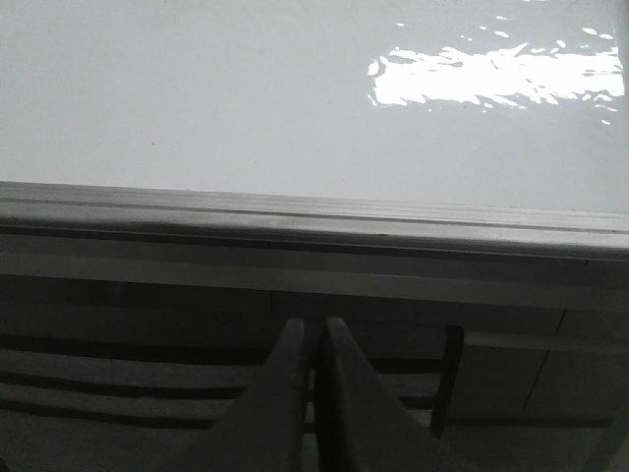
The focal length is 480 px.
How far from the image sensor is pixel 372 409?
0.250 ft

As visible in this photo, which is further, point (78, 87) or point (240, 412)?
point (78, 87)

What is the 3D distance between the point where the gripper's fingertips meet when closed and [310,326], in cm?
1.3

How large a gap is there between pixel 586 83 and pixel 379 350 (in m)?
0.21

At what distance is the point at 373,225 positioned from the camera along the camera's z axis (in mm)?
233

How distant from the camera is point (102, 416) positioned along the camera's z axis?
420mm

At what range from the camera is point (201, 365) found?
14.62 inches

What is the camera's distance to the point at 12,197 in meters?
0.25

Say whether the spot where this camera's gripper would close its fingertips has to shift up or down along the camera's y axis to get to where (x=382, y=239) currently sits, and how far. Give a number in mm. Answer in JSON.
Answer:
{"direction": "up", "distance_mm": 22}

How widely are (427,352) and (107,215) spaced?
233mm

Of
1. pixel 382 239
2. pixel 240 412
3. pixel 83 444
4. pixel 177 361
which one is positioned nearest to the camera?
pixel 240 412

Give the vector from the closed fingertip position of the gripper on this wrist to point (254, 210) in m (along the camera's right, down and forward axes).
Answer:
(-0.030, -0.036, 0.124)

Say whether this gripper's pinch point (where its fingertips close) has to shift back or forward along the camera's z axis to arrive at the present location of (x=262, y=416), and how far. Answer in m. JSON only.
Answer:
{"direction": "back", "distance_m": 0.043}

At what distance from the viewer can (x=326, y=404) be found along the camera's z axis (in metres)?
0.09

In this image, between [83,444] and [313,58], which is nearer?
[313,58]

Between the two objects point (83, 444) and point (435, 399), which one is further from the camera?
point (83, 444)

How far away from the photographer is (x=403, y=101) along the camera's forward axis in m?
0.25

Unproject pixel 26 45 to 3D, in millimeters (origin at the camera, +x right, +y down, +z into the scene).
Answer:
(-154, -91, 262)

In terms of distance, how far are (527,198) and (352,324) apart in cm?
15.1

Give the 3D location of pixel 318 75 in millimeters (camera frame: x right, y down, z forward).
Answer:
(2, -73, 251)

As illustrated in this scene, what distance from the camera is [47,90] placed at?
257 mm

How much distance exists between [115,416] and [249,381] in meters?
0.13

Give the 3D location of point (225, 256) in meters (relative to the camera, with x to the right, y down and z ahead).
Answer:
(-0.046, 0.021, 0.250)

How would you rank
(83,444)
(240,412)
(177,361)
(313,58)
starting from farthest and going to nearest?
(83,444) > (177,361) > (313,58) > (240,412)

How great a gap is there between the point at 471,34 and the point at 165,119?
16.3 centimetres

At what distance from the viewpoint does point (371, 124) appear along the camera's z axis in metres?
0.25

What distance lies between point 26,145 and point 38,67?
0.140 feet
